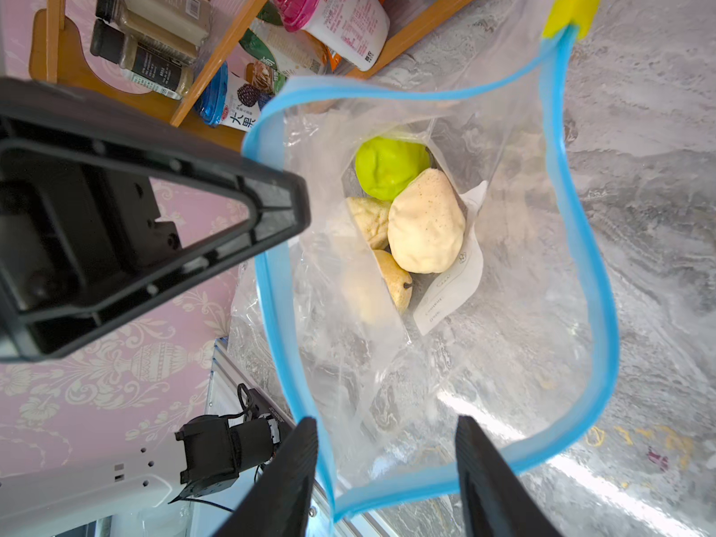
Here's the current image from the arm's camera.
Q1. Direction check: does moving the zip-top bag located at (511, 326) to the green fruit located at (388, 167) mean going left or right in the image?
A1. left

Q2. Would the gripper's fingertips need to travel more than 0.3 m in a straight line to reach the pears? (yes/no)
A2. no

Q3. Is advancing the gripper 0.12 m enough to take its fingertips past the zip-top bag located at (511, 326)? (yes/no)
A3. no

